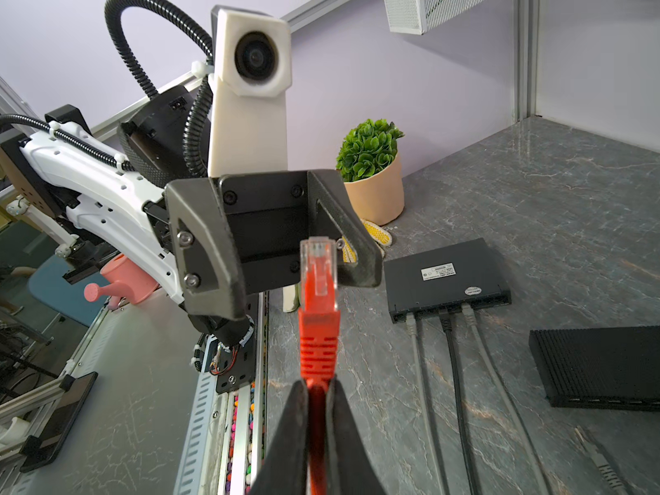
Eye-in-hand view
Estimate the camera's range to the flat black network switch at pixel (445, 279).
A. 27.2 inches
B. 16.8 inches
B
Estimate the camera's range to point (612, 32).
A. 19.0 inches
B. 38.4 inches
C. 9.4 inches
A
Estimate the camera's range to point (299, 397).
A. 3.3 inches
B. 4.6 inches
A
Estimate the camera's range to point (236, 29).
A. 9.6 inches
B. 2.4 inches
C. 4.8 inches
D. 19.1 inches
C
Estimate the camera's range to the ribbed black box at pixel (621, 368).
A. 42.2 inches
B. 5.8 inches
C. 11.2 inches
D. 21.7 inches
C
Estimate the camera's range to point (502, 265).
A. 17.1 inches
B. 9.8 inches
A
